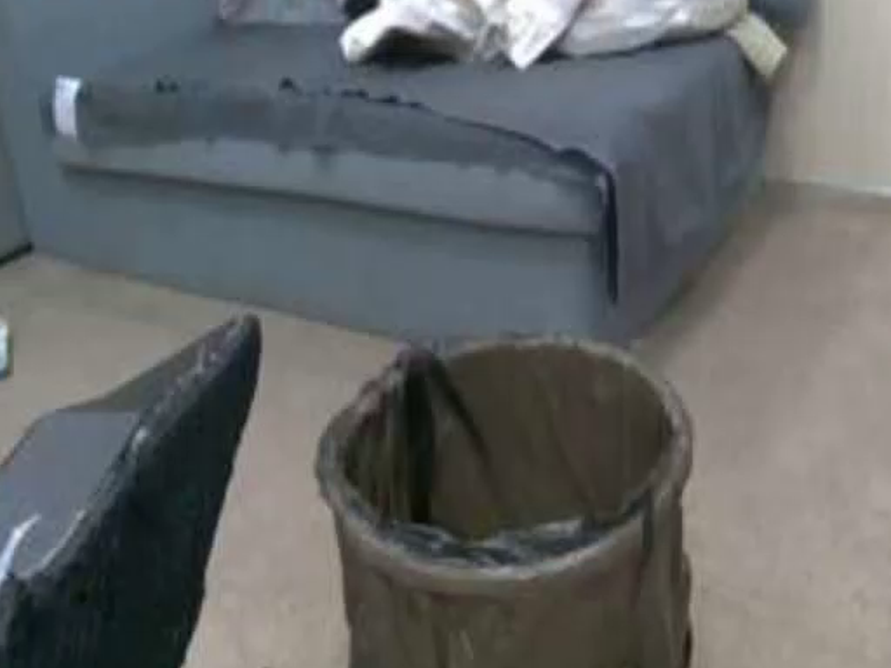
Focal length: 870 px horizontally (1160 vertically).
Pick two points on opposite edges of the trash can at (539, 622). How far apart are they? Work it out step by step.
Real size ≈ 22.3 cm
Edge pixels: (347, 622), (688, 622)
Apparent size = 688 - 347 = 341 px
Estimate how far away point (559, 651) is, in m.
0.501
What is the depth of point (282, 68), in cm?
144.5
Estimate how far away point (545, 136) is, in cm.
108.9
